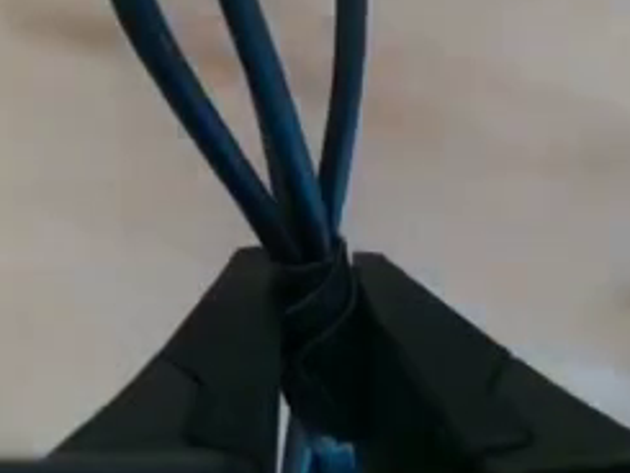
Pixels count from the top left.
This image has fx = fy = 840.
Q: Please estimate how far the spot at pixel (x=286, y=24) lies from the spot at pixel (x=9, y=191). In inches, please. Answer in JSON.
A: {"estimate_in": 2.3}
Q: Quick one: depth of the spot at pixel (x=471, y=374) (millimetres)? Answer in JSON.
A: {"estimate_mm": 76}
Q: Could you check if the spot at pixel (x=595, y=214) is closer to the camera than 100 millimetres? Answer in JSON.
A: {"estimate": false}
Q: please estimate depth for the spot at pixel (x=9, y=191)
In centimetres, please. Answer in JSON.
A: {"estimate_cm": 14.6}
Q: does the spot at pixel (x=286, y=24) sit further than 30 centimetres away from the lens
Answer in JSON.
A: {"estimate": false}
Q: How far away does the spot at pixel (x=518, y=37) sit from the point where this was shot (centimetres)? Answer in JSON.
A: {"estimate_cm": 15.5}
